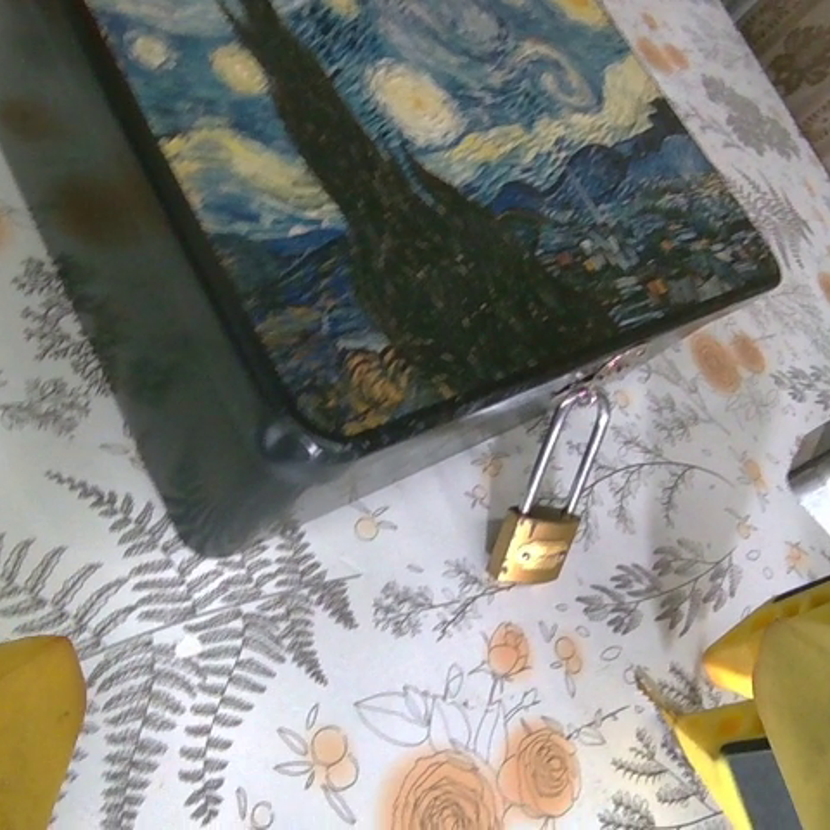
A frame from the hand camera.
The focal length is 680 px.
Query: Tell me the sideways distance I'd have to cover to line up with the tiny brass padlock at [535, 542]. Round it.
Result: Right 4 cm.
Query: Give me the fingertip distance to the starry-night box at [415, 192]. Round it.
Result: 12 cm.
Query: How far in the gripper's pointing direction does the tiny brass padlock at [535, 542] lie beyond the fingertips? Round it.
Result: 12 cm.
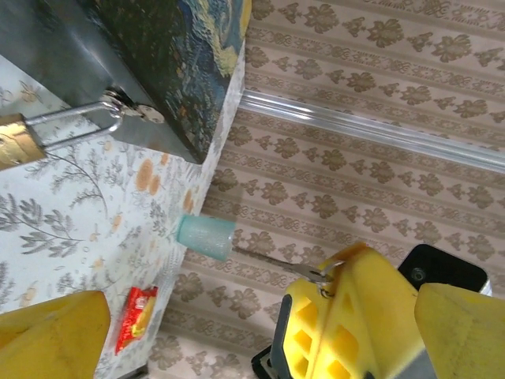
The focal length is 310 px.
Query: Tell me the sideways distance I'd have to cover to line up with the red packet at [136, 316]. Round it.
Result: Left 17 cm.
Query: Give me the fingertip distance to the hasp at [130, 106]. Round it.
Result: 13 cm.
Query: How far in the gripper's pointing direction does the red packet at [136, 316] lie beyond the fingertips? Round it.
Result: 23 cm.
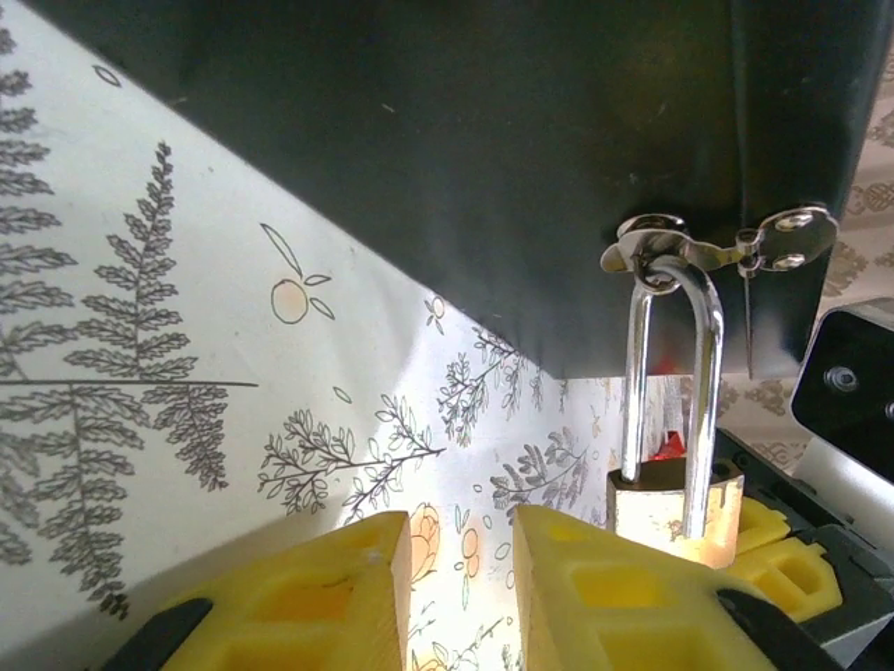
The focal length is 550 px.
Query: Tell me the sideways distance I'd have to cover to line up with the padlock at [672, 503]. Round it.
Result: Right 5 cm.
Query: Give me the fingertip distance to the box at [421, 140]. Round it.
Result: 6 cm.
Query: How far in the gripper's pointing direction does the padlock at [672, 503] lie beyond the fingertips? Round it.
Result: 3 cm.
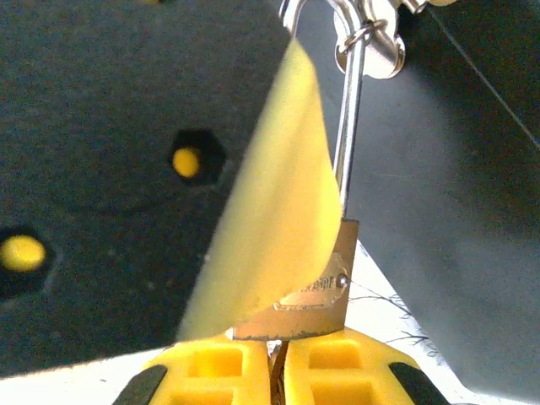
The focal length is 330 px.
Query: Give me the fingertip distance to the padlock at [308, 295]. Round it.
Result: 3 cm.
